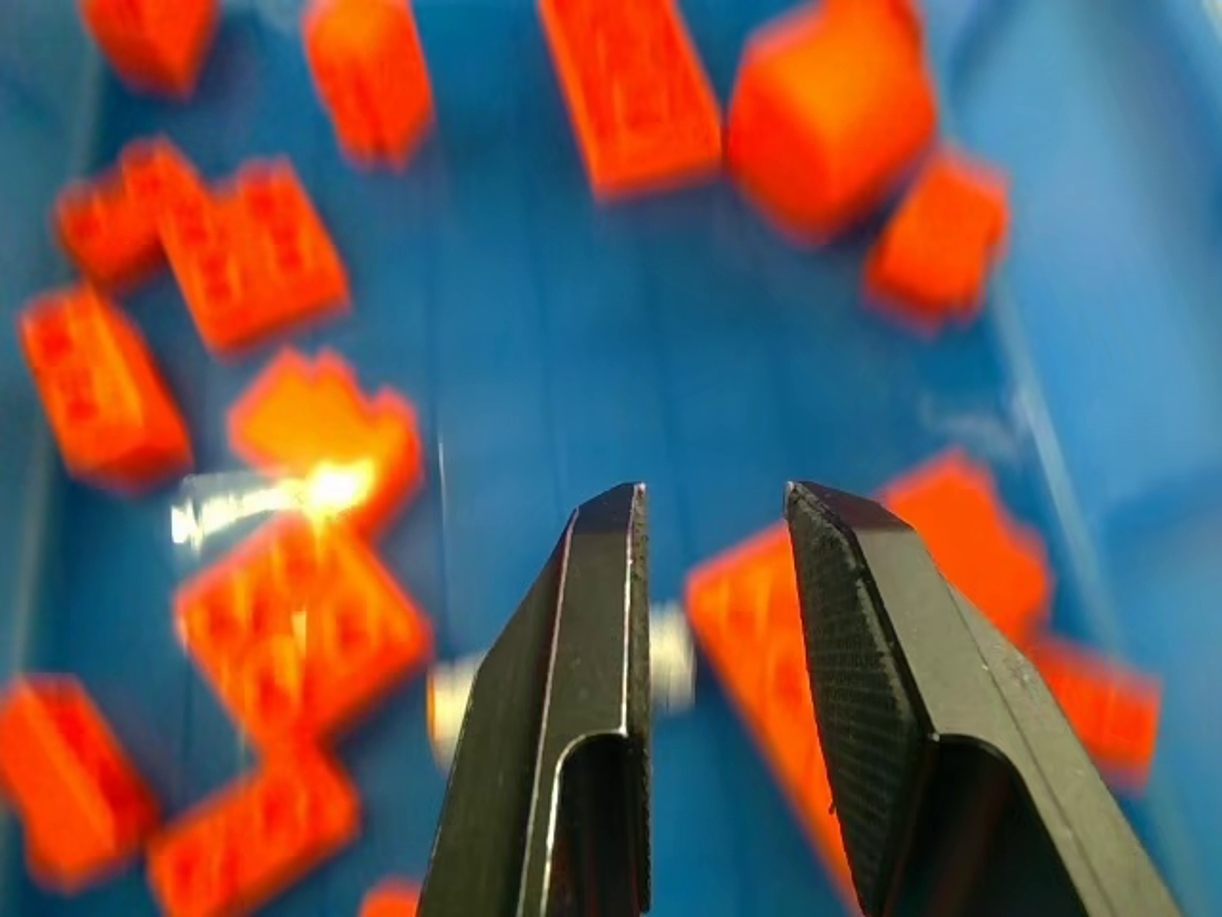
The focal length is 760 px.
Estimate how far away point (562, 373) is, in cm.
17.3
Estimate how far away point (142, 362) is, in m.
0.164
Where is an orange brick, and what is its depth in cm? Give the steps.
Position in the image: (642, 106)
Edges: (569, 104), (700, 63)
Size in pixels = sqrt((700 - 569)^2 + (104 - 63)^2) = 137 px
True size ≈ 3.5 cm
Distance = focal length * true size / size in pixels = 760 * 3.5 / 137 = 19.4 cm
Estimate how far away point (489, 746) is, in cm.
6.3
